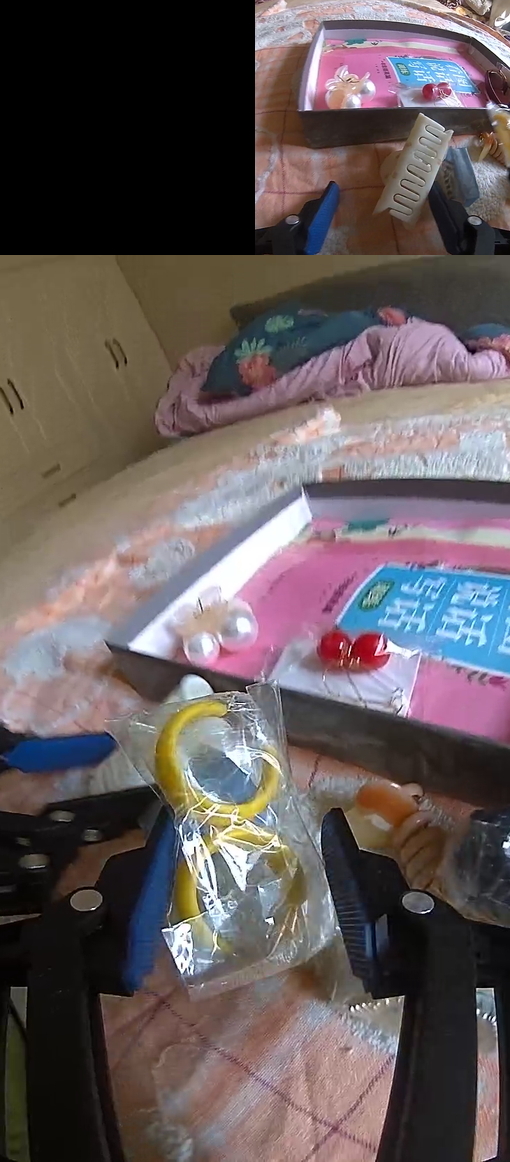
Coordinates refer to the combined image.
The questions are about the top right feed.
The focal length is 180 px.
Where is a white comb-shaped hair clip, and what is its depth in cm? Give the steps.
Pixel: (418, 168)
Edge pixels: (389, 214), (431, 118)
Apparent size = √((431 − 389)² + (214 − 118)²) = 105 px
True size ≈ 6.4 cm
Distance = focal length × true size / apparent size = 180 × 6.4 / 105 = 11.0 cm
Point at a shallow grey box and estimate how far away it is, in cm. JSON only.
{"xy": [330, 131], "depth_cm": 12.5}
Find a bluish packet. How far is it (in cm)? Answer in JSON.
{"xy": [464, 177], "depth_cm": 11.4}
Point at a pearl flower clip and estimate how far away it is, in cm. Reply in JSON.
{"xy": [348, 90], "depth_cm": 14.8}
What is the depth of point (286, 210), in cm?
10.7
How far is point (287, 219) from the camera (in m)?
0.072
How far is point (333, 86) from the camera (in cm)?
14.7
